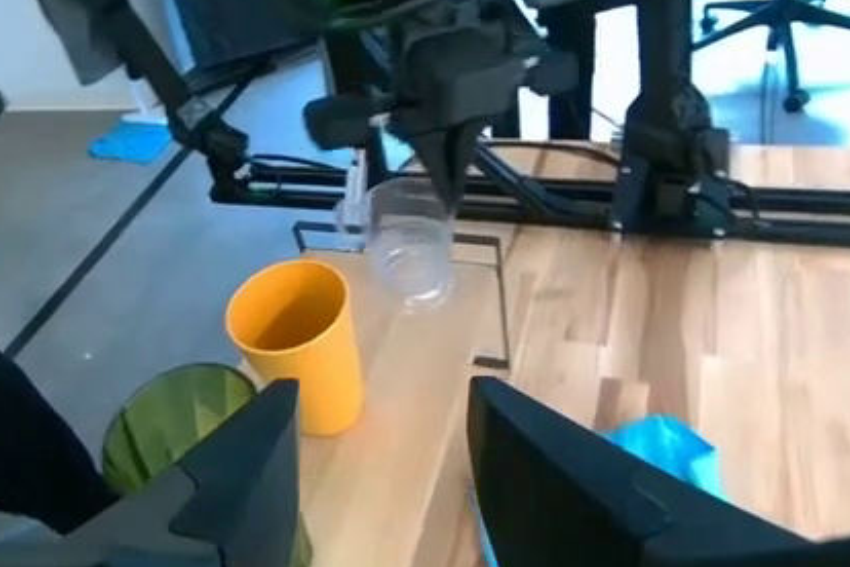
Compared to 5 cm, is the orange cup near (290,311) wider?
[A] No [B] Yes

B

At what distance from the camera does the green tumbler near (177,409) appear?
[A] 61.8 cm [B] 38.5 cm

B

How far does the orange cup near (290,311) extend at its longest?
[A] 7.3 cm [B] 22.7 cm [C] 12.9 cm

C

